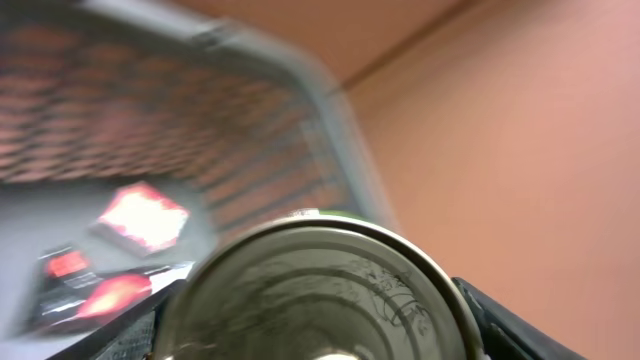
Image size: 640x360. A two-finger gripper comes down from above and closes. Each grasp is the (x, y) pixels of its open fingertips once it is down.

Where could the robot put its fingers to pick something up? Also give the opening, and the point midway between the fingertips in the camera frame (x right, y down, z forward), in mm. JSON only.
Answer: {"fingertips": [[93, 214], [164, 245]], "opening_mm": 87, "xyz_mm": [-227, 60, 386]}

